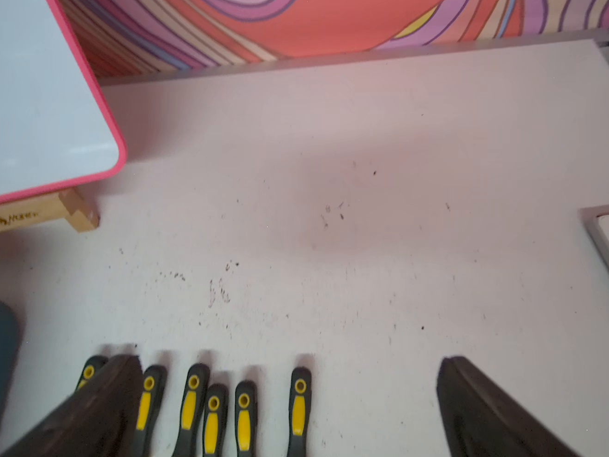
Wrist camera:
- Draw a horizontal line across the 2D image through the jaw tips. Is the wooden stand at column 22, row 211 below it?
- No.
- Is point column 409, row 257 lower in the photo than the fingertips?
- No.
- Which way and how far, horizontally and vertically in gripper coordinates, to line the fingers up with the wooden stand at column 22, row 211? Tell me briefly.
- Go 234 millimetres to the left and 38 millimetres down.
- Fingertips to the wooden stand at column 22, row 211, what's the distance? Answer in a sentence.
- Measured from the fingertips, the wooden stand at column 22, row 211 is 289 millimetres away.
